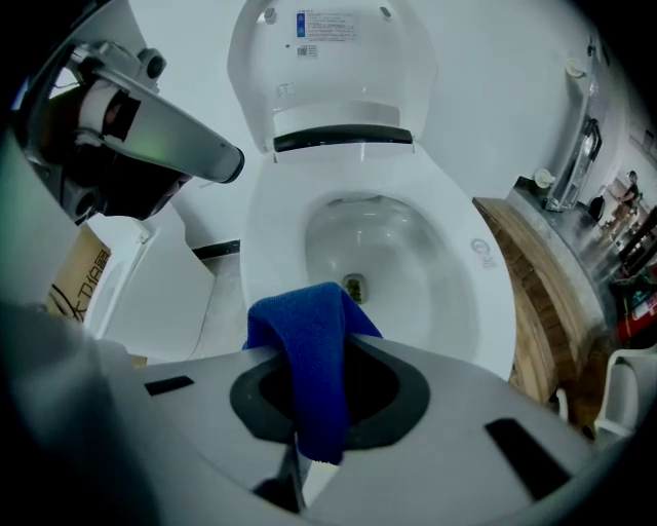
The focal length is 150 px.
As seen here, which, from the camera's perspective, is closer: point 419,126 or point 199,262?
point 419,126

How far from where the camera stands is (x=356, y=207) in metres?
0.375

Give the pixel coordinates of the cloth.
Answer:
(316, 353)

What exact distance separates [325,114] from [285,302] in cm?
43.0

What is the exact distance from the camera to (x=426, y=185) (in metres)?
0.247

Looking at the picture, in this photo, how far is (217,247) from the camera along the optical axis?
2.505ft

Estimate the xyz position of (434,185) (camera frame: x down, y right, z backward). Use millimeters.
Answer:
(-138, 194, -243)

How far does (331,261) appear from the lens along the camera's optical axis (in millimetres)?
453

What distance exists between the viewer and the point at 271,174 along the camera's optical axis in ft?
0.873

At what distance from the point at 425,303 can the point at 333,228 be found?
289 mm

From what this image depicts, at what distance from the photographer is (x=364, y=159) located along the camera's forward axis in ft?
0.928

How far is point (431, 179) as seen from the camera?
9.88 inches

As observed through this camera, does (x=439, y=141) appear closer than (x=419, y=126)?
No

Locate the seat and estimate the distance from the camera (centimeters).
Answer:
(467, 276), 15.7 centimeters

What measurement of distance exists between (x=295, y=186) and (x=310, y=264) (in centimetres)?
21.6

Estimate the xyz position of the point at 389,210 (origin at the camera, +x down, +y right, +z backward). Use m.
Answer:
(-0.123, 0.147, -0.367)

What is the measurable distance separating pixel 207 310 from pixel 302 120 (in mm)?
848

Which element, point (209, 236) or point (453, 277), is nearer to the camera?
point (453, 277)

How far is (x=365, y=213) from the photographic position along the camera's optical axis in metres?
0.390
